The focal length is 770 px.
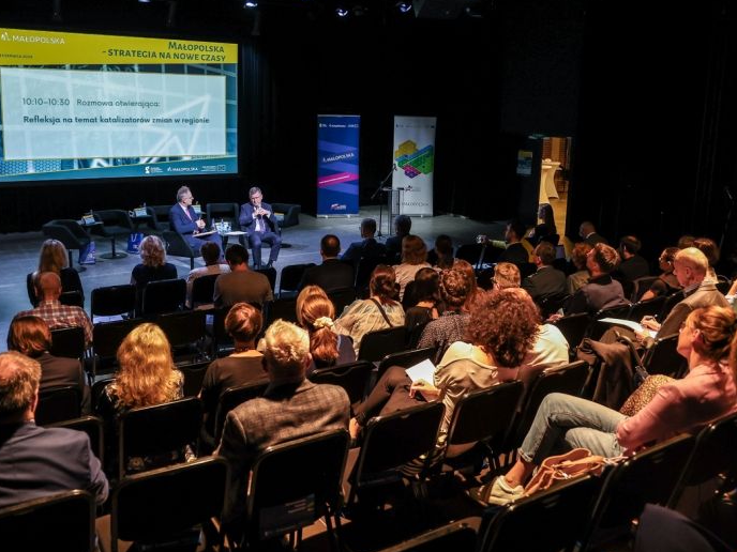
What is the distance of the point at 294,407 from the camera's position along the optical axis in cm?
313

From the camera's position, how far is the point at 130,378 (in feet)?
11.8

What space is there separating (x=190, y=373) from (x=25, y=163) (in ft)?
31.4

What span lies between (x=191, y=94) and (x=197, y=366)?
10224mm

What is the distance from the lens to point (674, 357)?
4.83 meters

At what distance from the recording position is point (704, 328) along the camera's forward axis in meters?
3.39

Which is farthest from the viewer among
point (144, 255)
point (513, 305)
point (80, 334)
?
point (144, 255)

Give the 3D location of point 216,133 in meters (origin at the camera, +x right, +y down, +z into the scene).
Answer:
(-2.81, -2.65, 14.19)

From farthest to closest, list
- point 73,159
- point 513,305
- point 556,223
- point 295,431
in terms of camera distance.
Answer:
point 556,223, point 73,159, point 513,305, point 295,431

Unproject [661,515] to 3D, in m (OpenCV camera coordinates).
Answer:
(0.83, 0.68, 2.21)

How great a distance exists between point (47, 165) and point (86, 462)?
36.1ft

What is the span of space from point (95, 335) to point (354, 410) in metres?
2.20

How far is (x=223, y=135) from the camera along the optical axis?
14.3 meters

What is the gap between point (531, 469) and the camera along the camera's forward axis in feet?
11.9

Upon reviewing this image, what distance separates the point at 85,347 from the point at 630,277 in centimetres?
490

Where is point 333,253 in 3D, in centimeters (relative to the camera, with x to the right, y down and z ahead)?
(-33, -22, 738)

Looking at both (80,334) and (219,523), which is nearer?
(219,523)

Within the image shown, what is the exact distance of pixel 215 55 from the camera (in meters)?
13.8

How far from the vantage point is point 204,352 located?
6335mm

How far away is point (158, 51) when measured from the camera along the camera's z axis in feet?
43.2

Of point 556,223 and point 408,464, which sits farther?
point 556,223

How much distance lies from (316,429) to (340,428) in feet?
0.44

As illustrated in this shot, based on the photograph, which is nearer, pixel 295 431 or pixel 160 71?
pixel 295 431
